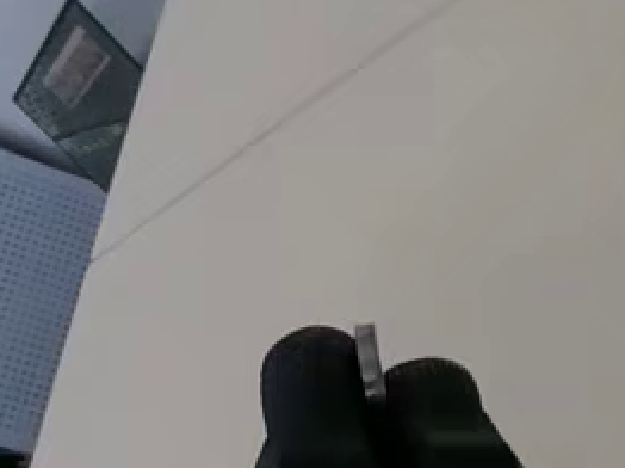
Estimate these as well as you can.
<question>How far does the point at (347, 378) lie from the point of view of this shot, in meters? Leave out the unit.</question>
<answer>0.088</answer>
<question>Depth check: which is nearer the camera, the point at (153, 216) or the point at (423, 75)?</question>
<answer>point at (423, 75)</answer>
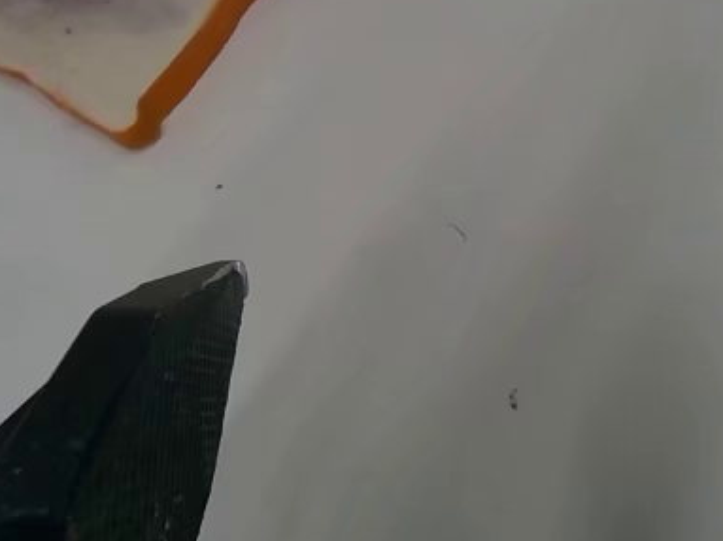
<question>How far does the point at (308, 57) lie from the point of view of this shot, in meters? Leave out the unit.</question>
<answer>0.212</answer>
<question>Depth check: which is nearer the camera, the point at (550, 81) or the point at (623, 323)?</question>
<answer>point at (623, 323)</answer>
